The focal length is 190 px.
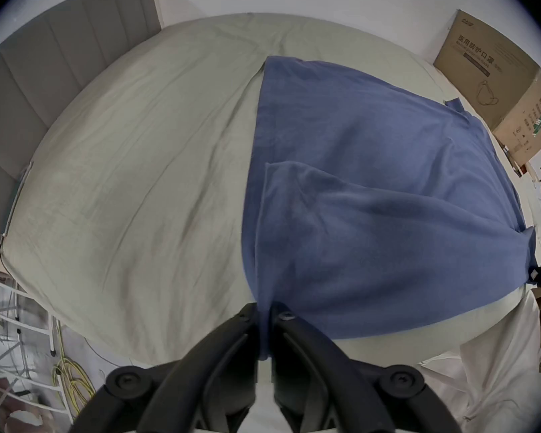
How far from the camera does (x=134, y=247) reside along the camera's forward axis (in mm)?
123

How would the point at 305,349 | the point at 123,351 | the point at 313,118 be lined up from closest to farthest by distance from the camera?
the point at 305,349
the point at 123,351
the point at 313,118

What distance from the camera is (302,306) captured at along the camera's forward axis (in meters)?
0.112

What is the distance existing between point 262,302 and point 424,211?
6.20 inches

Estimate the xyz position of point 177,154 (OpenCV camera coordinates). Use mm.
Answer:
(-87, -60, 161)

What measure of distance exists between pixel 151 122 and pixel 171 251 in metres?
0.168

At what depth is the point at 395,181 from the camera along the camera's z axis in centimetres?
15.3

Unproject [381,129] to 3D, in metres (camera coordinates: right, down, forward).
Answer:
(0.130, -0.104, 0.186)

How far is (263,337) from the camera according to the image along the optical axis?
85mm

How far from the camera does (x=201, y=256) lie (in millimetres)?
125

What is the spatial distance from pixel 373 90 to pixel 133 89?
15.63 inches

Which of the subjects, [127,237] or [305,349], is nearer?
[305,349]

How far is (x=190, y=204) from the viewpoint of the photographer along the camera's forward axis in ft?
0.460

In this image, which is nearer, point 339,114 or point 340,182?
point 340,182

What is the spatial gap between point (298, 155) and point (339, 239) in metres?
0.080

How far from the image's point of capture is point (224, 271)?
0.122 m

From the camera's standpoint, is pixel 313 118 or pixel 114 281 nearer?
pixel 114 281

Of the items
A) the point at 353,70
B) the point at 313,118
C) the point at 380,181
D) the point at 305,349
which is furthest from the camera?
the point at 353,70

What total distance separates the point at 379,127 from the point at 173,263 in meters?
0.249

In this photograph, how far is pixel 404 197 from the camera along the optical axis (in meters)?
0.139

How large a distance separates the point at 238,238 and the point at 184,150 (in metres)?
0.104

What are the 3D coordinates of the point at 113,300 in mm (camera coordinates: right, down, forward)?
(-123, 64, 105)

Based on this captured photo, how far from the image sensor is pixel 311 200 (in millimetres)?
140
